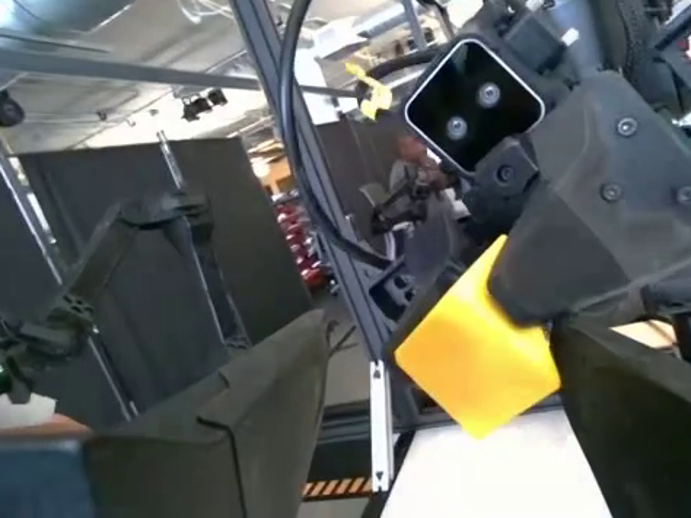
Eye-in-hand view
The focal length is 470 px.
In the wrist view, how should the gripper be shifted to sit in line with the yellow block at column 480, row 350?
Right 0.009 m, then down 0.002 m
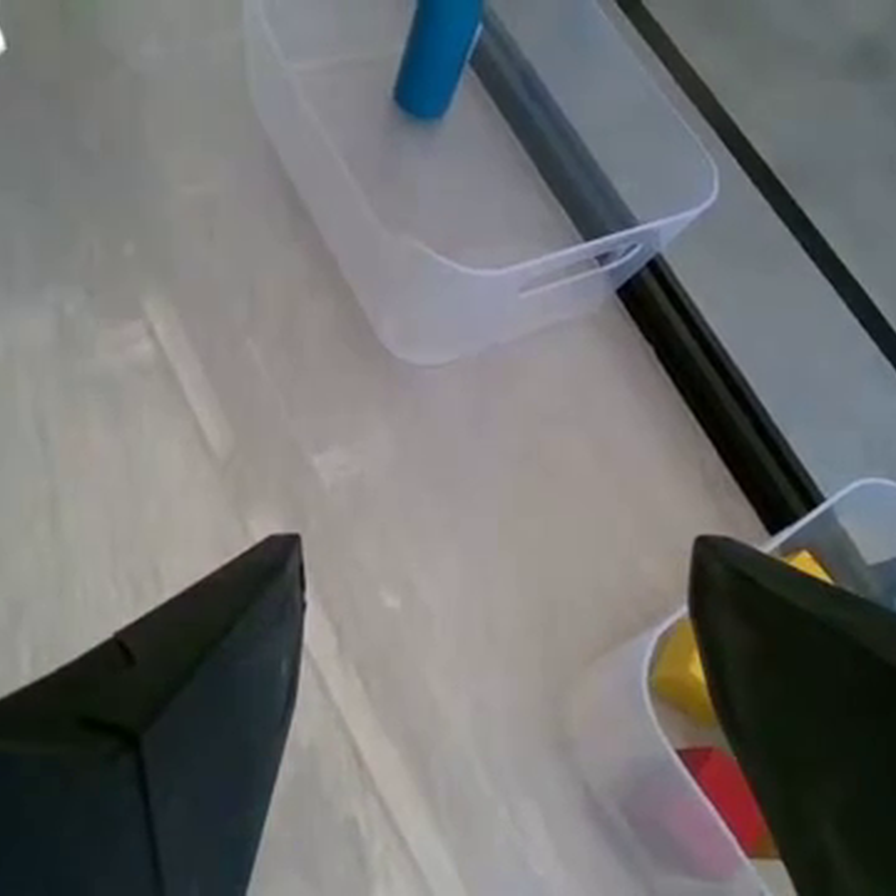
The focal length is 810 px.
In the wrist view, how should the gripper be shifted to sit in line with the blue cylinder?
1: left 0.002 m, then up 0.095 m 2: left 0.002 m, then down 0.095 m
1: left 0.002 m, then up 0.095 m
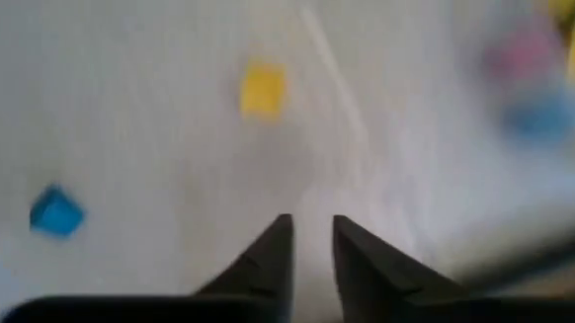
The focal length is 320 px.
In the wrist view, how should the gripper be shifted to sit in line with the yellow block at column 263, row 89?
1: right 0.023 m, then down 0.032 m 2: left 0.023 m, then up 0.032 m 3: left 0.023 m, then down 0.032 m 4: right 0.023 m, then up 0.032 m
2: left 0.023 m, then up 0.032 m
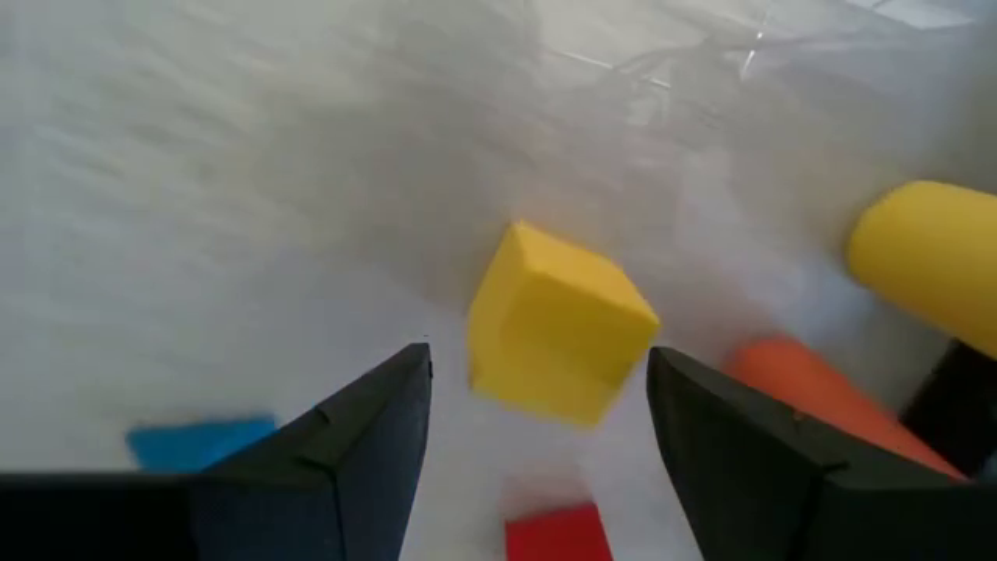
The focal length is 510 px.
In the wrist view, how should the gripper be shifted to sit in line with the small yellow block at column 556, row 324?
Right 0.001 m, then up 0.013 m
